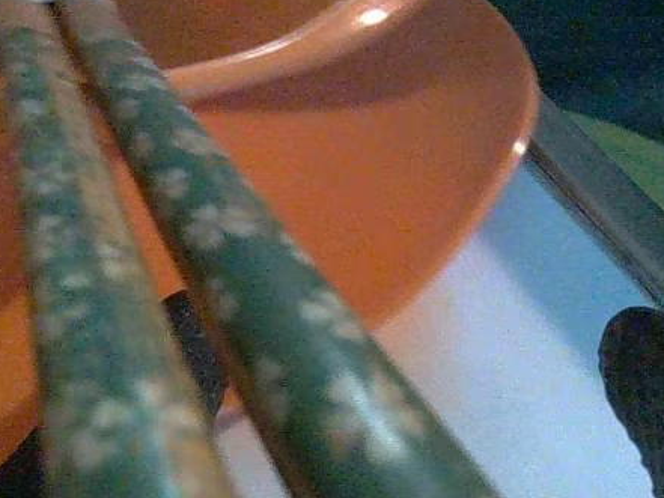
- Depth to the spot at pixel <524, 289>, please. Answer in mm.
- 147 millimeters
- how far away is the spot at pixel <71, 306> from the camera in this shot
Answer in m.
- 0.051 meters
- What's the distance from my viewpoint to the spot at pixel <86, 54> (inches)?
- 3.0 inches
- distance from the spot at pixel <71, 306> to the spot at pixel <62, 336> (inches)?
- 0.1 inches
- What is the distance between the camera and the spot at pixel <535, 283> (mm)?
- 149 millimeters
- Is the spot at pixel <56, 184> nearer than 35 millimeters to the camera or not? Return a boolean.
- False
